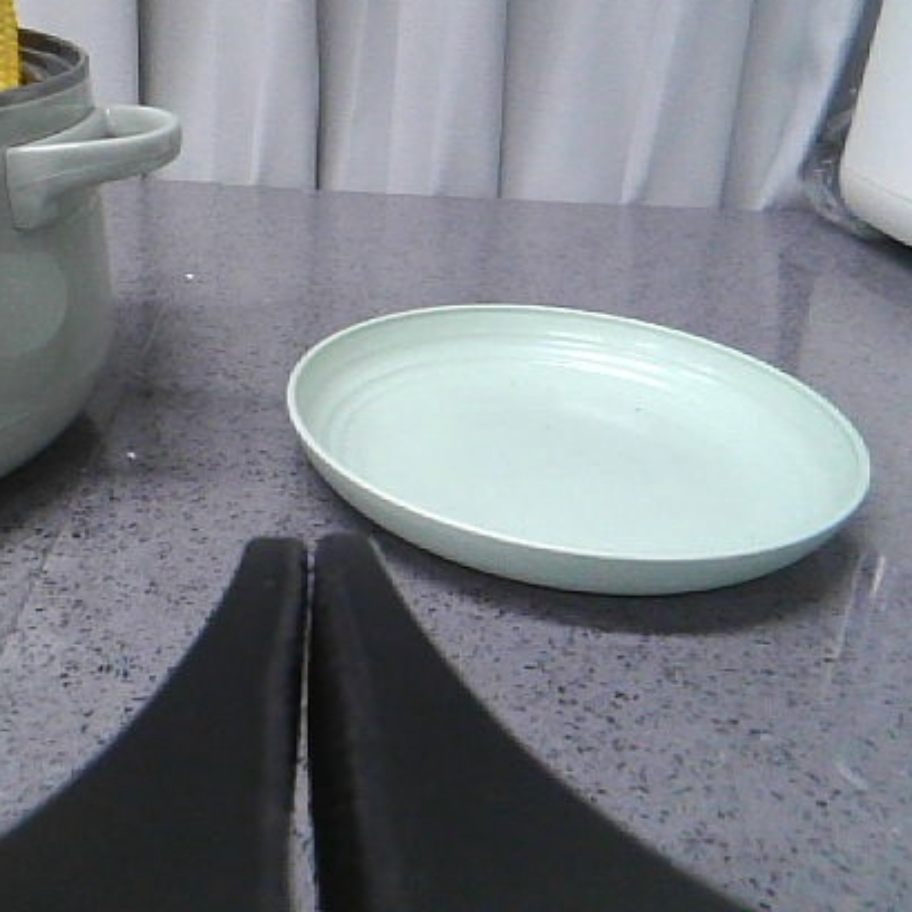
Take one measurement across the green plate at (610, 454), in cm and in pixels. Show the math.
True size ≈ 18.6 cm
Opposite edges: (289, 409), (865, 491)
Size in pixels = √((865 - 289)² + (491 - 409)²) = 582 px
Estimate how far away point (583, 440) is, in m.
0.420
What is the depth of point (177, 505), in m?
0.377
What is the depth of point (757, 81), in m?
0.755
